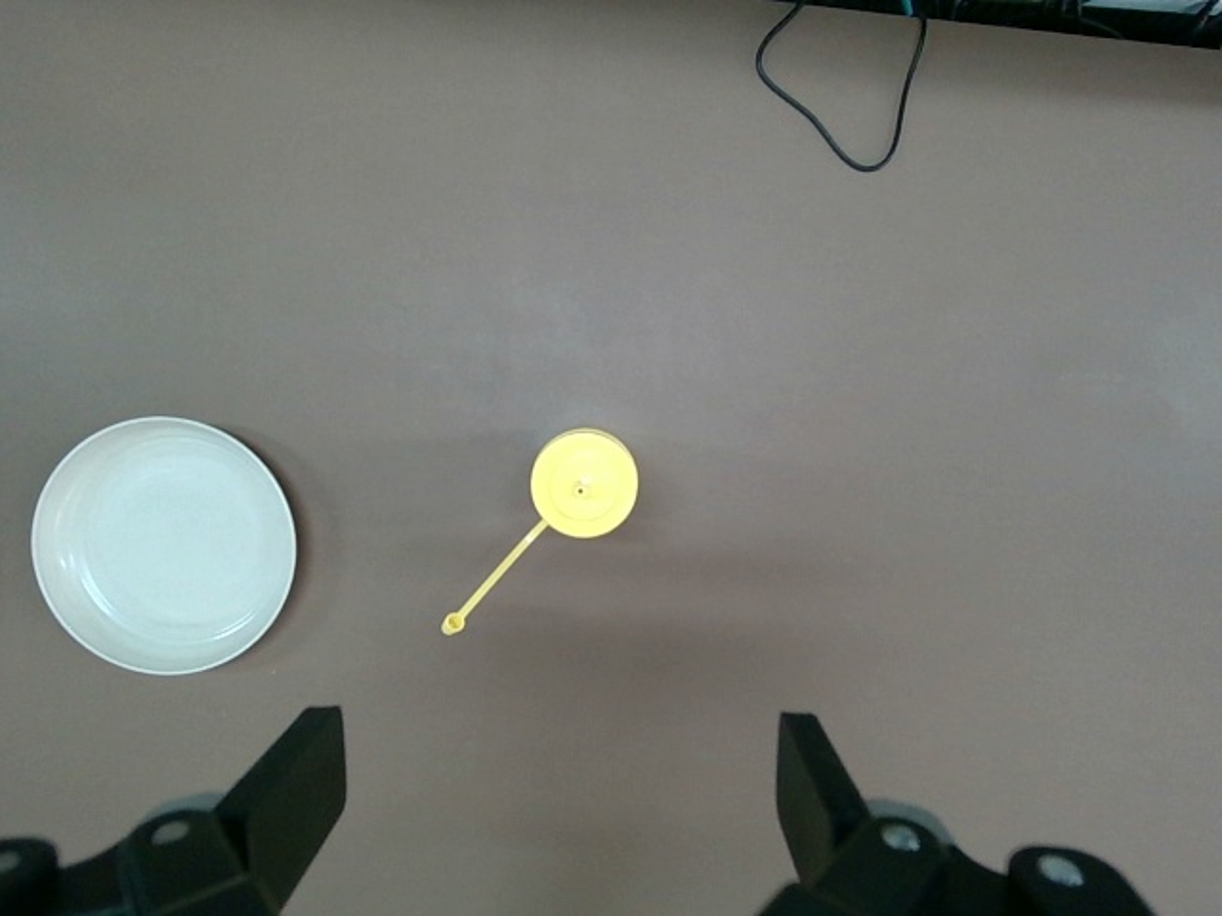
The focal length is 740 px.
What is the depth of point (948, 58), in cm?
57.8
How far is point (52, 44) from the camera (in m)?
0.558
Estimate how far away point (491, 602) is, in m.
0.590
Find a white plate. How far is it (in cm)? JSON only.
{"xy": [163, 542], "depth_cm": 57.4}
